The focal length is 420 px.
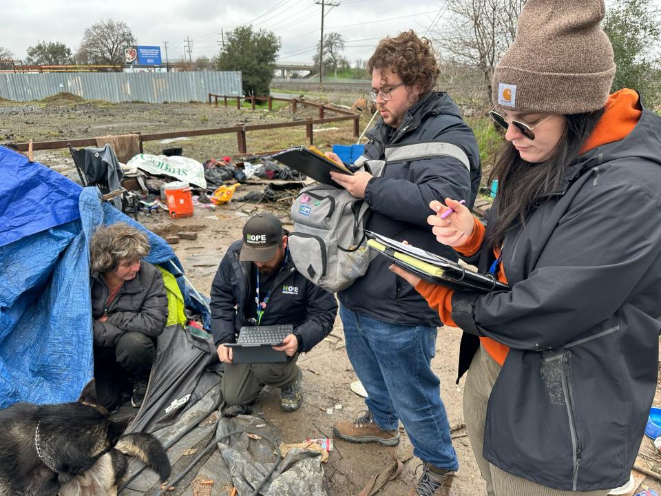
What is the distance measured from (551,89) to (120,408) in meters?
3.35

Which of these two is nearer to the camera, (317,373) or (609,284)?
(609,284)

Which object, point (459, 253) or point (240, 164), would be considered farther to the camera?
point (240, 164)

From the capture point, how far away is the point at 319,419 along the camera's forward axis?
9.85 ft

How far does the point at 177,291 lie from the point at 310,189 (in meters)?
1.78

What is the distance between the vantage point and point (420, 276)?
134 centimetres

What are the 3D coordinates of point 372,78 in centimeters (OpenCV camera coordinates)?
(20, -82, 205)

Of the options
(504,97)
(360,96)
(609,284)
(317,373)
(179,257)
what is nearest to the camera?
(609,284)

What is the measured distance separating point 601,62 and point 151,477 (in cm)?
287

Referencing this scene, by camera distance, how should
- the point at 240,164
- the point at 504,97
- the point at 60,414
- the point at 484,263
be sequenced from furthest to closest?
the point at 240,164 > the point at 60,414 > the point at 484,263 > the point at 504,97

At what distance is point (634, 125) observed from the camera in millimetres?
1113

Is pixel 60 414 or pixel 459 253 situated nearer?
pixel 459 253

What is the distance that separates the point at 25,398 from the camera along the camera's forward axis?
264 centimetres

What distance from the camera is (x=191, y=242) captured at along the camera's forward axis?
6.25 metres

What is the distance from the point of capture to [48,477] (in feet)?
7.06

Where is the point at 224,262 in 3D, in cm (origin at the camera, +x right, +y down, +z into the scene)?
(-72, 10, 286)

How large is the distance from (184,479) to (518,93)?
257 cm

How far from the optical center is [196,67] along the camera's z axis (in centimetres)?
5434

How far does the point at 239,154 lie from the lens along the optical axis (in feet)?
34.6

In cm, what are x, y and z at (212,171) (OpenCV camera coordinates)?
(-252, -163, 907)

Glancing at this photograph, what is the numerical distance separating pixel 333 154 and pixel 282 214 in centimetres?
545

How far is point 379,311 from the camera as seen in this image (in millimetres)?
1968

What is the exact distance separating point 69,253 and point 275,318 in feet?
4.90
